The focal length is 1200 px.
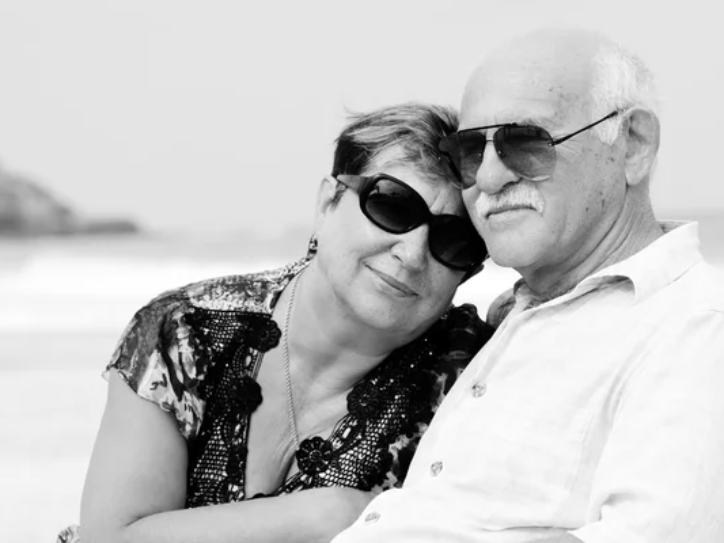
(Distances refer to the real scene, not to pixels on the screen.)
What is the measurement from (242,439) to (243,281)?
0.44 meters

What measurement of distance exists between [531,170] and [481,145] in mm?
133

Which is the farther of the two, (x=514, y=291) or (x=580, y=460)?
(x=514, y=291)

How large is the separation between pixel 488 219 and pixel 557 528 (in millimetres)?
707

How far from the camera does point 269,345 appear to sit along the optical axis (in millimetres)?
3090

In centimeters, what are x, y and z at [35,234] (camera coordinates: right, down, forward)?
(-446, -51, 1636)

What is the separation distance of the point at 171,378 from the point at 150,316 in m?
0.19

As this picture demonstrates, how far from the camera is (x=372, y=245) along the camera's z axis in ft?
9.43

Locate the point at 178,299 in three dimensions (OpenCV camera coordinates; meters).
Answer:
(-0.47, 0.07, 3.09)

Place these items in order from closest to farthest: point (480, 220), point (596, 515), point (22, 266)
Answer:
point (596, 515), point (480, 220), point (22, 266)

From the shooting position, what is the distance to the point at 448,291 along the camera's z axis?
2938 millimetres

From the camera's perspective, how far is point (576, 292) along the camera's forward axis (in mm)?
2526

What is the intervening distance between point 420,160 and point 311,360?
1.99 ft

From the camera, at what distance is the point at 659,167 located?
108 inches

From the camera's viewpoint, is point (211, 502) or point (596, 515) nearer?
point (596, 515)

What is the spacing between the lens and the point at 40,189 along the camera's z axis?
1654 cm

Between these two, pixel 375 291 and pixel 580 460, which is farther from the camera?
pixel 375 291

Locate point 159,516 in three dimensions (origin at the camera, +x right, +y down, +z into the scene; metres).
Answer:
(-0.48, 0.58, 2.83)

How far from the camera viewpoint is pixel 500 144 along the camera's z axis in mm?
2606

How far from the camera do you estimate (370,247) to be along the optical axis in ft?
9.45

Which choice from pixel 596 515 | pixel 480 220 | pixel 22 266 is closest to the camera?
pixel 596 515

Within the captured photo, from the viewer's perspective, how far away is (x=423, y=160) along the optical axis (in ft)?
9.39

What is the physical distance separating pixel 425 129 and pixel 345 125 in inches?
9.9
